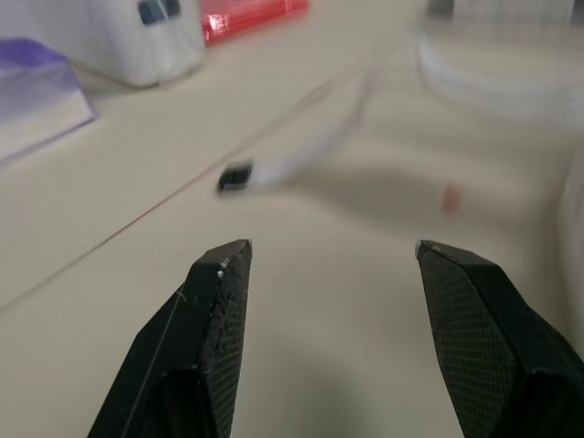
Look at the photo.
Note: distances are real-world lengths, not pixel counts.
measured distance pixel 449,297 to pixel 457,265 ... 8 millimetres
pixel 58,292 depth ... 166 millimetres
sensor-to-pixel 189,288 distance ... 71 millimetres
Euclidean distance pixel 58,292 to pixel 471,365 ... 164 millimetres
distance pixel 507,313 to pixel 120,104 ... 371 millimetres
distance camera to pixel 449,297 ... 79 millimetres
camera-to-pixel 120,104 distance ... 358 millimetres
